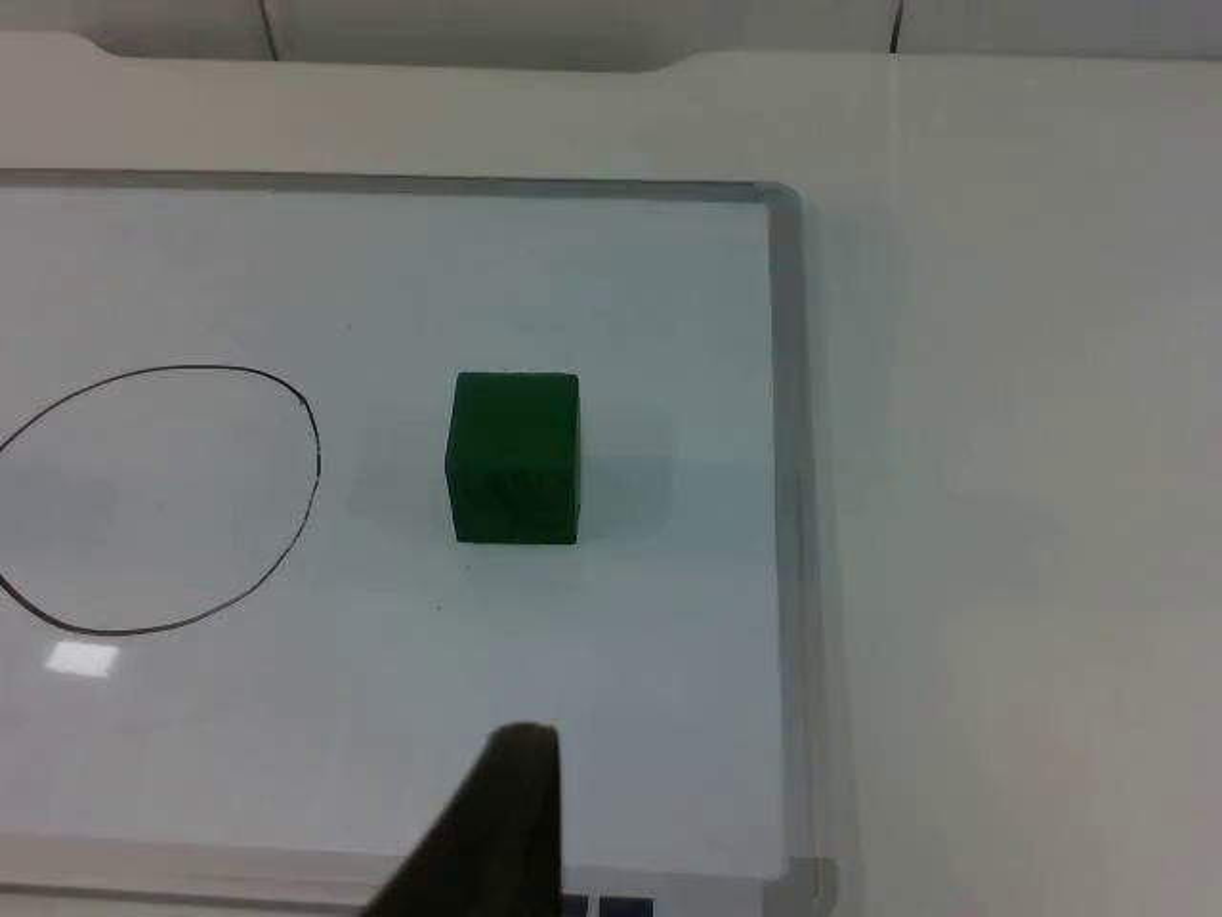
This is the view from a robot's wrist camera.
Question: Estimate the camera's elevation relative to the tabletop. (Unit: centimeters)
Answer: 37.7 centimetres

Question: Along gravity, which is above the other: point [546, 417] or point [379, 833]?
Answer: point [546, 417]

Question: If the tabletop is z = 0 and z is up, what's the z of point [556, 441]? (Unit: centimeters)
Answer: 5.4 centimetres

